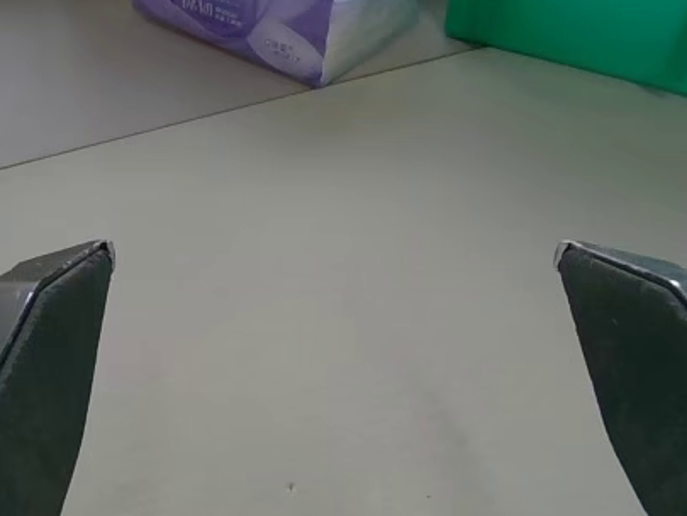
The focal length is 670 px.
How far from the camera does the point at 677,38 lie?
0.31m

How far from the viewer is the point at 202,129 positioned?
0.29 metres

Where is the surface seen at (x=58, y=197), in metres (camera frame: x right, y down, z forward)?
(-0.112, -0.024, 0.252)

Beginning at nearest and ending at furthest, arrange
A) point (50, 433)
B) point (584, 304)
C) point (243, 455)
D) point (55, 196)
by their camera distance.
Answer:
1. point (50, 433)
2. point (584, 304)
3. point (243, 455)
4. point (55, 196)

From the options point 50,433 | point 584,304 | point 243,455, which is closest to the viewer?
point 50,433

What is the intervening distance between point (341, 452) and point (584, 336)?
3.89 inches

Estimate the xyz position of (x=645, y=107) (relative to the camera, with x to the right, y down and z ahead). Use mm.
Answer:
(139, -70, 318)

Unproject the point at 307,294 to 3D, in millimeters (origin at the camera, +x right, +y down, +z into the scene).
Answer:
(-12, 12, 224)

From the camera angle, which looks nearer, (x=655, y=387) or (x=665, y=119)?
(x=655, y=387)

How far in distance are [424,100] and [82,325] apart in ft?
0.81

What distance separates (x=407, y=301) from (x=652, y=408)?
0.463 ft

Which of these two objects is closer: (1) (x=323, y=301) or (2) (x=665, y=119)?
(1) (x=323, y=301)

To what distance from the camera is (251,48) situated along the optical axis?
30.5cm

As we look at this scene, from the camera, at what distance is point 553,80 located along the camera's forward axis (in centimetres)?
32.7

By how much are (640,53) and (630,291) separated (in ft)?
0.88

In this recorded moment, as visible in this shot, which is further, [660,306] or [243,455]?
[243,455]

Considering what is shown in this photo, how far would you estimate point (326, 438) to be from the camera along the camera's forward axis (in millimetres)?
187

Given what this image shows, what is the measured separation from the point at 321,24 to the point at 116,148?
4.08 inches

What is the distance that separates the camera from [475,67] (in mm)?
330

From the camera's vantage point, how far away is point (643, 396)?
0.282 feet

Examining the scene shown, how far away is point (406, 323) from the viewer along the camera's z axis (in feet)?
0.71

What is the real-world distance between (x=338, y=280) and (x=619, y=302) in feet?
0.47

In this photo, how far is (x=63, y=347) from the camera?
0.259 feet
